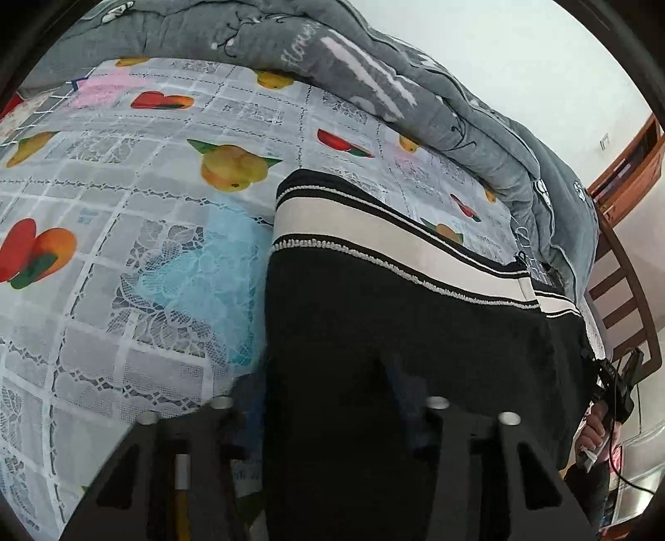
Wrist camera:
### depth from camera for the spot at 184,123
About 18.1 centimetres.

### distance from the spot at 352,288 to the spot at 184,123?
About 22.6 centimetres.

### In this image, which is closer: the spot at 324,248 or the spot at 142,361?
The spot at 142,361.

